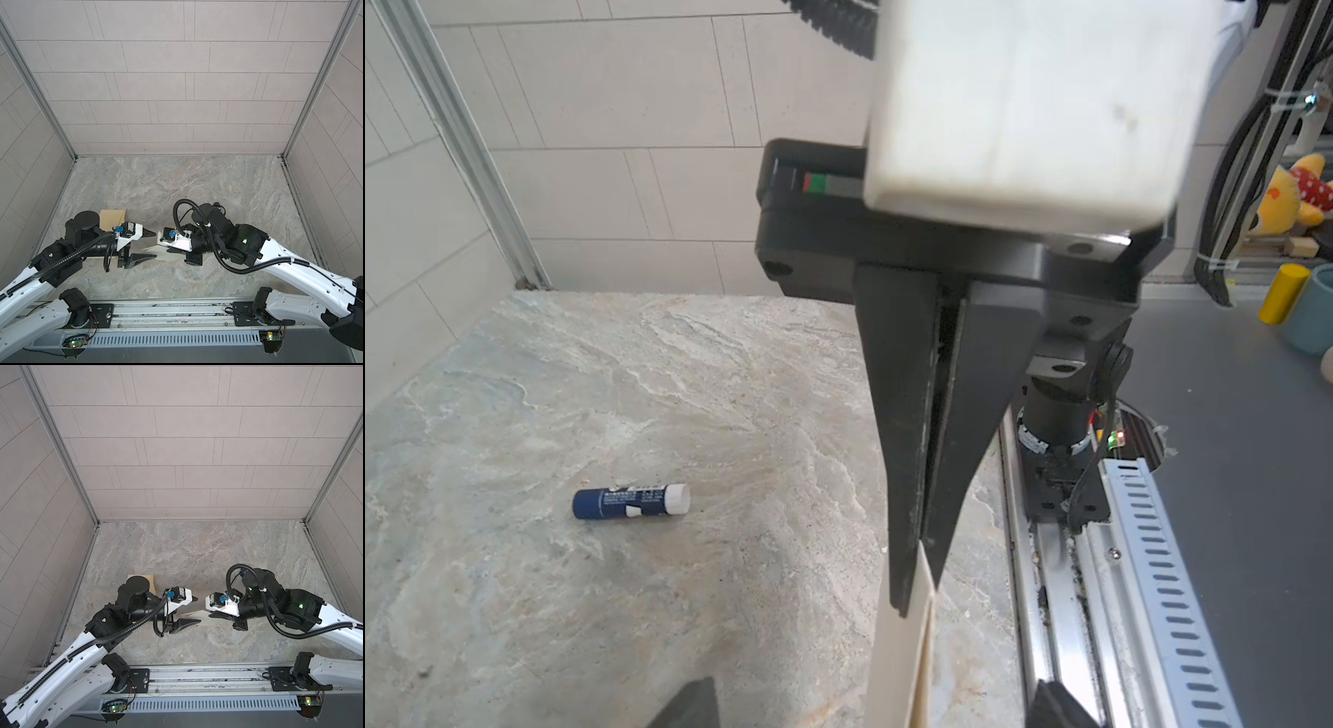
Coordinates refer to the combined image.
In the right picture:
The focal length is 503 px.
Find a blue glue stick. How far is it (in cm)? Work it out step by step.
Location: (629, 501)
Edges: (571, 506), (689, 500)
Size in pixels = √((689 - 571)² + (506 - 500)²) = 118 px
Actual size ≈ 10.5 cm
Distance = focal length · actual size / size in pixels = 503 · 10.5 / 118 = 44.8 cm
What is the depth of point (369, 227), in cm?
59.8
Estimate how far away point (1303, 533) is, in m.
0.42
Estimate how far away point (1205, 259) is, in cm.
67.5
